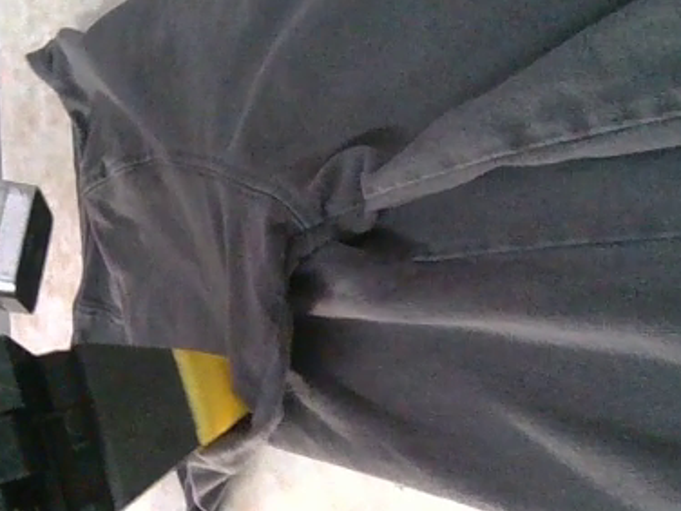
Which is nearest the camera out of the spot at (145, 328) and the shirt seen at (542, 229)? The closer one is the shirt seen at (542, 229).
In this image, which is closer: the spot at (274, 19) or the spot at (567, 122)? Should be the spot at (567, 122).
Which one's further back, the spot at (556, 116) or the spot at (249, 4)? The spot at (249, 4) is deeper.
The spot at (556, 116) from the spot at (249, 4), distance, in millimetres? ~181 millimetres
